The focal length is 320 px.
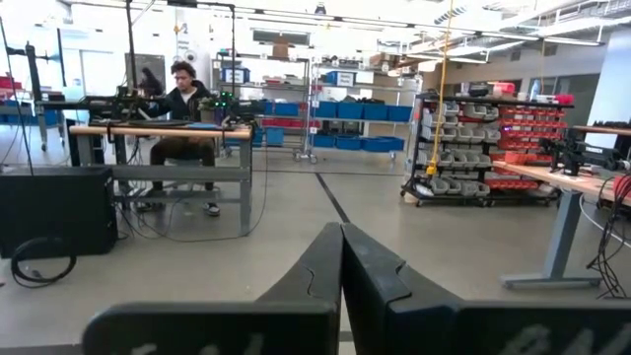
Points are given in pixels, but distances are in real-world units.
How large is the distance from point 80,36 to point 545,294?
5.97 meters

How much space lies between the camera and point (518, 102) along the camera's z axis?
3709 mm

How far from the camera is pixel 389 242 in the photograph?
2.68 metres

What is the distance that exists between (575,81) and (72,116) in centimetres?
729.2

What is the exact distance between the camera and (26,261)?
2.08 meters

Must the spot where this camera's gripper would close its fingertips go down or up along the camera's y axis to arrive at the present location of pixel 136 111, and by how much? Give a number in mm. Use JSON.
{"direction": "up", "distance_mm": 655}

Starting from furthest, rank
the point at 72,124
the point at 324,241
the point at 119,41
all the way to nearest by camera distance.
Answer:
the point at 119,41 > the point at 72,124 > the point at 324,241

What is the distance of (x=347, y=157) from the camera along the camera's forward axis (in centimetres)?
606.1

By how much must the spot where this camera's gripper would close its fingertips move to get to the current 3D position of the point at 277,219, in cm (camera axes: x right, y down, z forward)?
(-34.2, 35.2, 291.0)

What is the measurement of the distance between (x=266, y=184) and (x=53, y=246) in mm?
2289

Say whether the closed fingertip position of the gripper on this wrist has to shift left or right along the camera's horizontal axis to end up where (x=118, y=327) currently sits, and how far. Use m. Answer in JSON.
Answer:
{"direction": "left", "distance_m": 0.032}

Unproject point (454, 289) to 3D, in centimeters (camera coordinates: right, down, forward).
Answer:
(90.5, 70.1, 204.3)

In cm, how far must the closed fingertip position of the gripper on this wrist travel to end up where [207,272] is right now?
216.1

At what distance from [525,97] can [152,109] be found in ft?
13.98

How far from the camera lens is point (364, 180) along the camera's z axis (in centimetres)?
460.9

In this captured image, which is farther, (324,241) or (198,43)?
(198,43)

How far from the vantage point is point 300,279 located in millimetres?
67

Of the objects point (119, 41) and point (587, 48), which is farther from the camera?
point (587, 48)

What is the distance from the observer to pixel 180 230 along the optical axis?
105.47 inches

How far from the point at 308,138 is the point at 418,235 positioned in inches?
119.37

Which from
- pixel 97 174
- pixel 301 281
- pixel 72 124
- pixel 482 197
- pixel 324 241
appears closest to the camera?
pixel 301 281

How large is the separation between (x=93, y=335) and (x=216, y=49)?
5250mm

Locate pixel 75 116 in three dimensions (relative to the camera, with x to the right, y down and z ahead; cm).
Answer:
(-218.1, -58.0, 291.9)

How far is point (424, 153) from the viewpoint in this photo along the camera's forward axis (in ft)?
12.30

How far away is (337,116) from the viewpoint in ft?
17.20

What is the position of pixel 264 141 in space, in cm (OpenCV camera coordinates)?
(-83.5, -66.8, 557.9)

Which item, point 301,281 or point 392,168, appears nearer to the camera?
point 301,281
